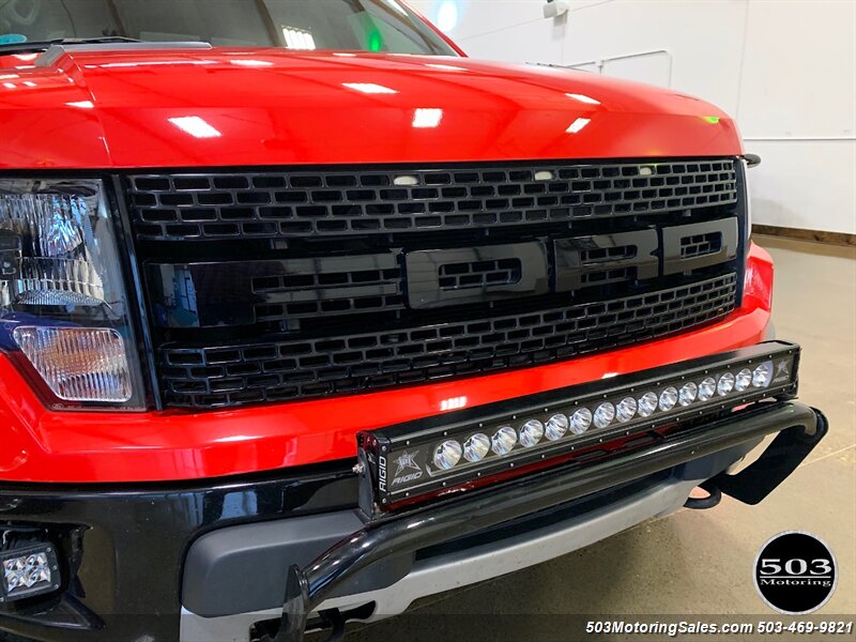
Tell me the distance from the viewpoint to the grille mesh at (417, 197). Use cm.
About 151.0 cm
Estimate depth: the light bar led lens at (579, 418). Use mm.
About 1576 mm
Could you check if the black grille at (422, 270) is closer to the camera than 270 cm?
Yes
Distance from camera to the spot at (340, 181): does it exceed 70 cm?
Yes
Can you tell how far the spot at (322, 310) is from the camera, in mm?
About 1488 mm
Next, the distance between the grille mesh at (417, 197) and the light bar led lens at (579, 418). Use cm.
About 45.3 cm
